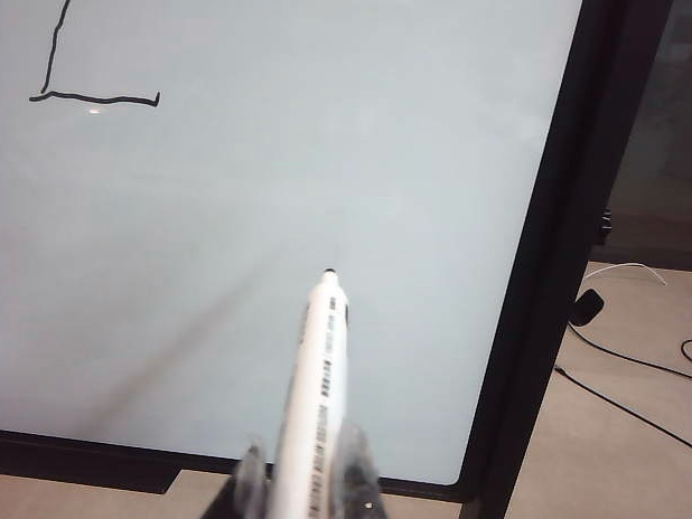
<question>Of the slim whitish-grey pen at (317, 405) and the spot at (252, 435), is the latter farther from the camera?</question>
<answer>yes</answer>
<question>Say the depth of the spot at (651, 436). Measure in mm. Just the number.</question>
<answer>1406</answer>
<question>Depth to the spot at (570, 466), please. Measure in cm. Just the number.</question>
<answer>129</answer>
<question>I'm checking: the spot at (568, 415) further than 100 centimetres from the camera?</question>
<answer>yes</answer>
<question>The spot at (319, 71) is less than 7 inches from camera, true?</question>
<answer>no</answer>
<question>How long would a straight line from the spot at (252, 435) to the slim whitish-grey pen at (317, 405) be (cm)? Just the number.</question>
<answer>29</answer>
